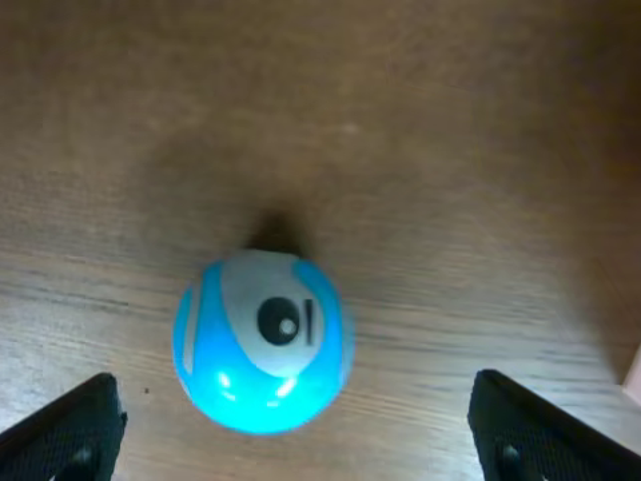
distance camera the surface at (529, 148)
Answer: 16.3 cm
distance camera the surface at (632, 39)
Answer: 15.5 cm
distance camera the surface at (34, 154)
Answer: 16.4 cm
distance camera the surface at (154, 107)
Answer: 16.1 cm
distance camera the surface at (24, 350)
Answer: 18.2 cm
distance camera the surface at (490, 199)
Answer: 16.7 cm
